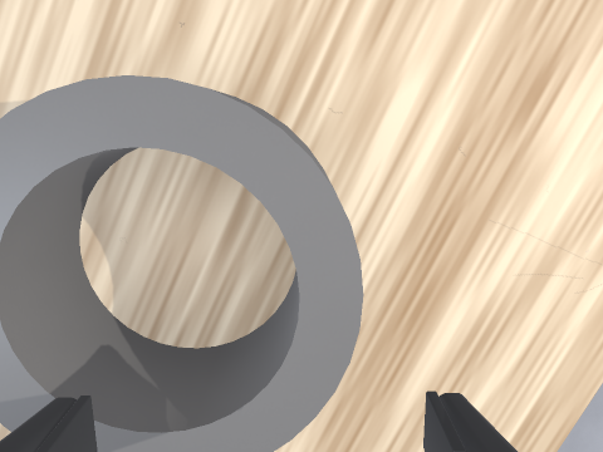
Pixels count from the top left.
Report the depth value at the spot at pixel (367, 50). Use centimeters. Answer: 15.3
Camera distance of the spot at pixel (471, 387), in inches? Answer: 7.1
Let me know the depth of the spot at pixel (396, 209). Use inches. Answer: 6.5
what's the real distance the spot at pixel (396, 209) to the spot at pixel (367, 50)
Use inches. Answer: 2.1
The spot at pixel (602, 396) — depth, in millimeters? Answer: 600
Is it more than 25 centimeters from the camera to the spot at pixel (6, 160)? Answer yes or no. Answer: no
